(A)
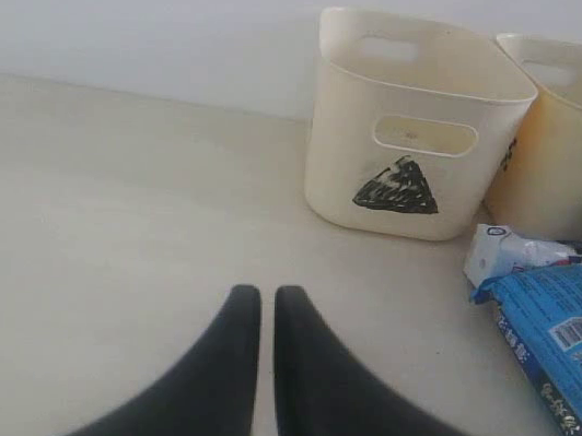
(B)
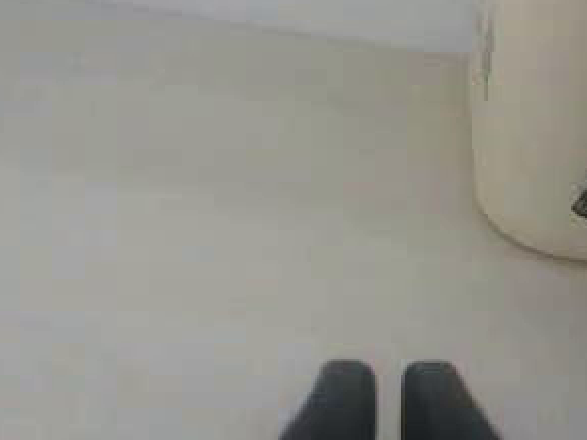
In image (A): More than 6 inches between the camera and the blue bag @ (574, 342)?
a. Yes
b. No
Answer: a. Yes
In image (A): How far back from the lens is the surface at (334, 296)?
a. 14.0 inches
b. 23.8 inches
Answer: a. 14.0 inches
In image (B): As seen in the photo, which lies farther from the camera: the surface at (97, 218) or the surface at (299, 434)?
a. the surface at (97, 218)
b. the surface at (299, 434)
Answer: a. the surface at (97, 218)
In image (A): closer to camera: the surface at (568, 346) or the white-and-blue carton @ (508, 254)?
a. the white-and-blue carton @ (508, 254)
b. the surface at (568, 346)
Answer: b. the surface at (568, 346)
